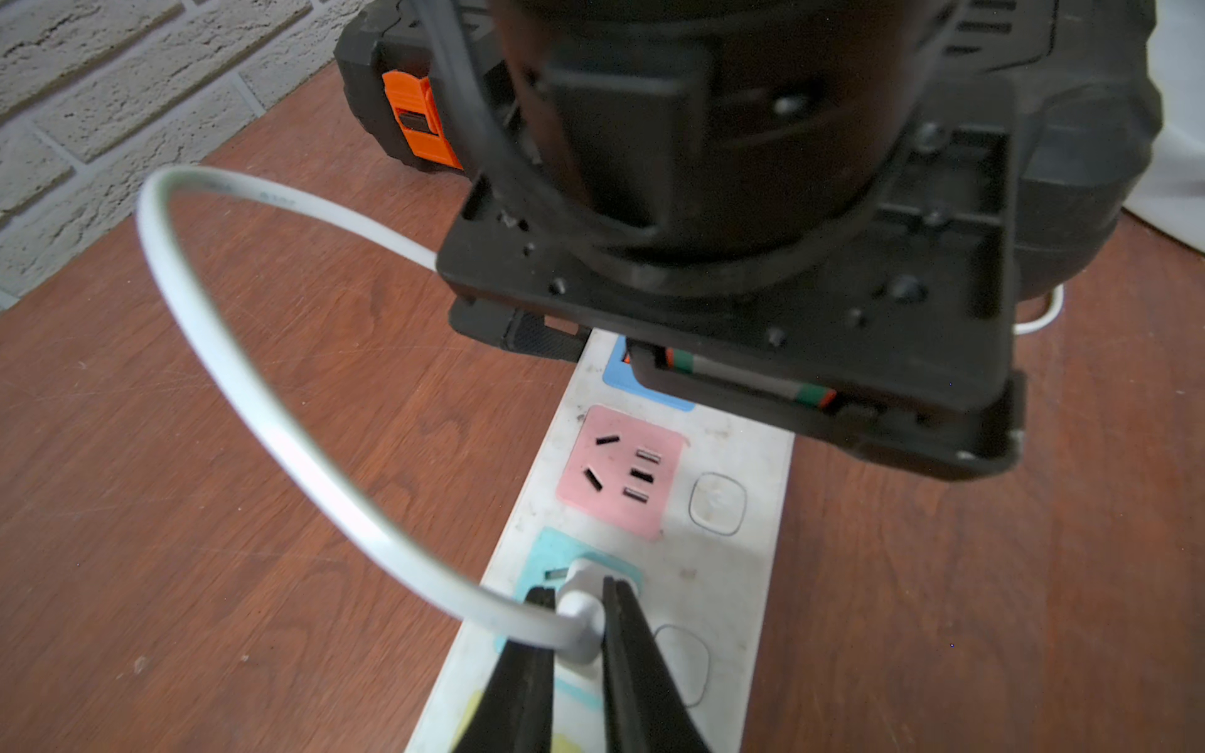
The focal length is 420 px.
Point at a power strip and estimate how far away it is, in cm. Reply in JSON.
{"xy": [700, 571], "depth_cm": 12.2}
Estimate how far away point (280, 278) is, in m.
0.26
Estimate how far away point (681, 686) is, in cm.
11.0
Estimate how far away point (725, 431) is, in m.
0.14
